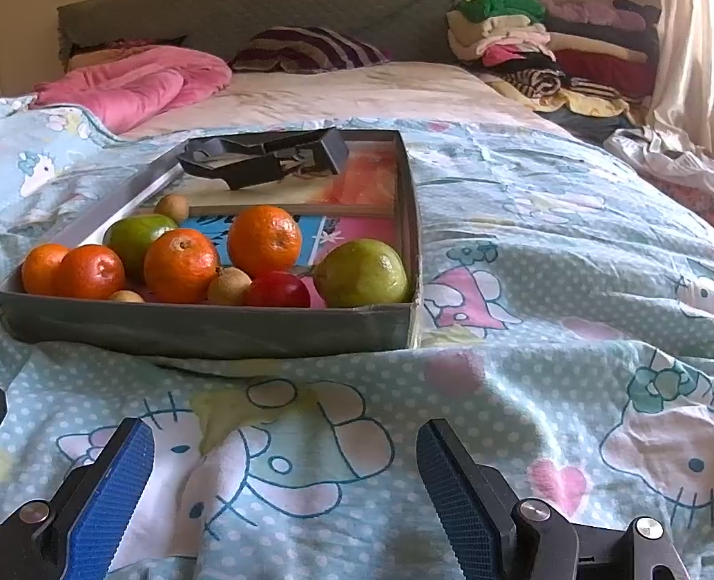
Query: What's the camera's distance to the small red round fruit @ x=276, y=292? [m]
Result: 0.183 metres.
Query: What's the camera's distance to the rounder green-yellow fruit @ x=362, y=273? [m]
Result: 0.164 metres.
Query: What's the camera's distance to point x=277, y=148? [m]
Result: 0.413 metres.
Query: What's the camera's distance to point x=261, y=25? [m]
Result: 1.762 metres.
Query: What's the camera's distance to point x=99, y=509? [m]
Result: 0.067 metres.
Query: What's the camera's distance to point x=217, y=221? [m]
Result: 0.299 metres.
Query: How far is point x=496, y=232 from me, looking through this camera? [m]
Result: 0.268 metres.
Query: Are the camera and point x=547, y=97 more than 1.8 metres apart? Return a boolean.
Result: False
